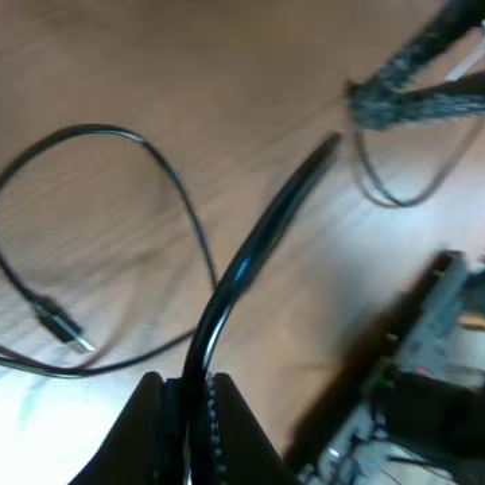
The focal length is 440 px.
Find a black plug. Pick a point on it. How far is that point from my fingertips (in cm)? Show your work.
Where the fingertips would meet: at (184, 398), depth ≈ 9.5 cm
Black plug: at (53, 315), depth ≈ 25.5 cm
Ahead = object depth - fingertip depth = 25.5 - 9.5 = 16.0 cm
Right of the fingertips ≈ -7.8 cm
Down from the fingertips ≈ 0.9 cm
Total distance = sqrt(ahead^2 + right^2 + down^2) = sqrt(16.0^2 + (-7.8)^2 + 0.9^2) = 17.8 cm
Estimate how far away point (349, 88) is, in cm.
40.7
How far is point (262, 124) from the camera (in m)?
0.346
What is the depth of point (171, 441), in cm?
7.4
